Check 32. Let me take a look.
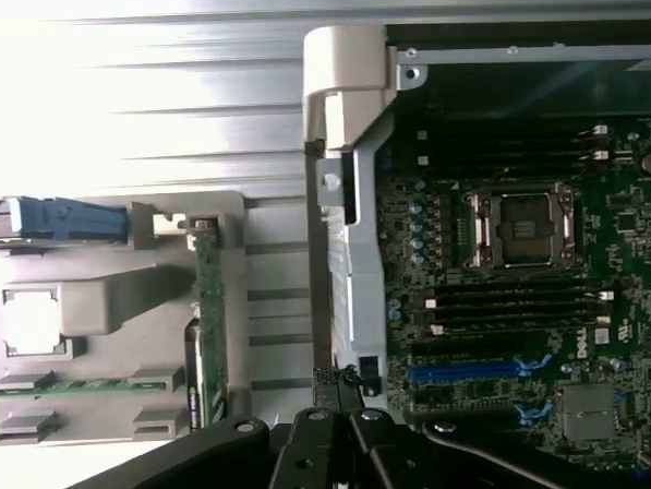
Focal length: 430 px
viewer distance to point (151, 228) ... 0.355 meters
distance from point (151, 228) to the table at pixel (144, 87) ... 0.122 meters
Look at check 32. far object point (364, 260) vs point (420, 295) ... Point (420, 295)
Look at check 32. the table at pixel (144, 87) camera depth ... 0.365 meters
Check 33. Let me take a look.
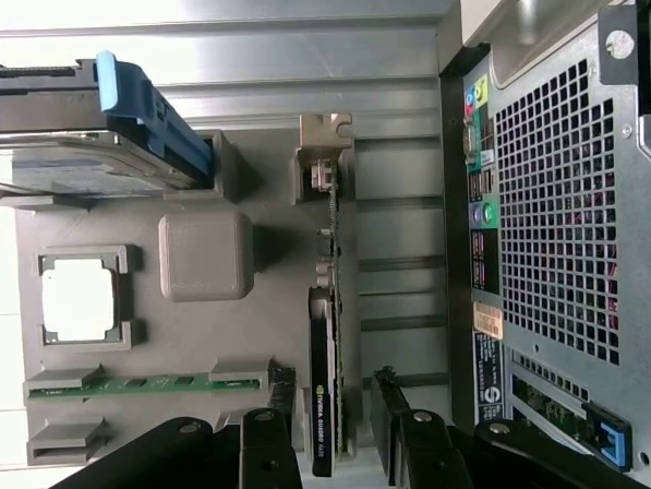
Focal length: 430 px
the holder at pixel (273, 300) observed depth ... 0.278 meters
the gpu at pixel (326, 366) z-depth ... 0.204 meters
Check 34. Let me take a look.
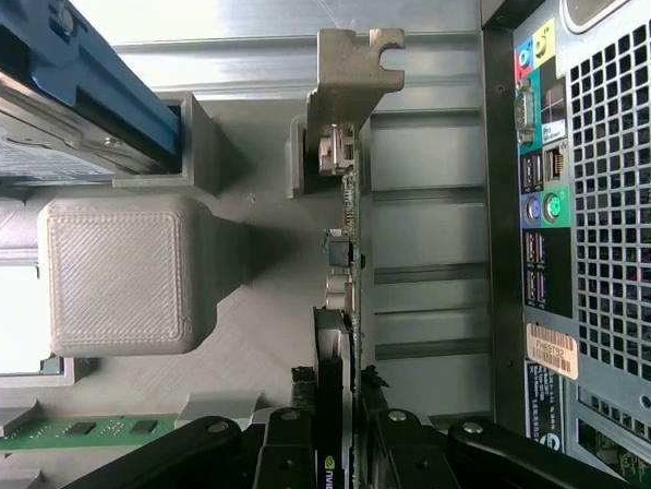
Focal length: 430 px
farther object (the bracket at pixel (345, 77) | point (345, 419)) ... Point (345, 419)
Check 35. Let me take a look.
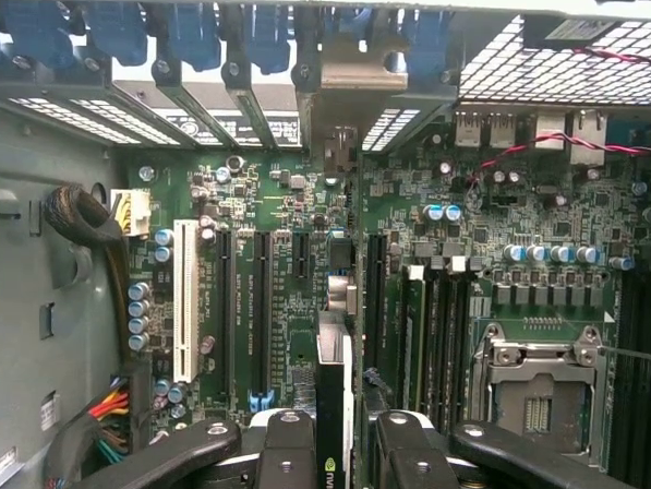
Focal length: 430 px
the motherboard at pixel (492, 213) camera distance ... 0.237 meters
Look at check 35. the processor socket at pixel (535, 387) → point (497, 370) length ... 0.026 meters
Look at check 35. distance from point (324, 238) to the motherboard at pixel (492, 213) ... 0.093 meters
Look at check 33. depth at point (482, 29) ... 0.215 meters
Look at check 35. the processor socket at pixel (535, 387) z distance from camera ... 0.240 meters
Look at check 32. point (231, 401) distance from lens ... 0.344 meters
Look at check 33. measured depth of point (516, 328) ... 0.218 meters
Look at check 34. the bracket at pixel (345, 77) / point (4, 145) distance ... 0.100 meters
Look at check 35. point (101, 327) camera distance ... 0.219 meters
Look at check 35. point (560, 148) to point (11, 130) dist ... 0.233 meters
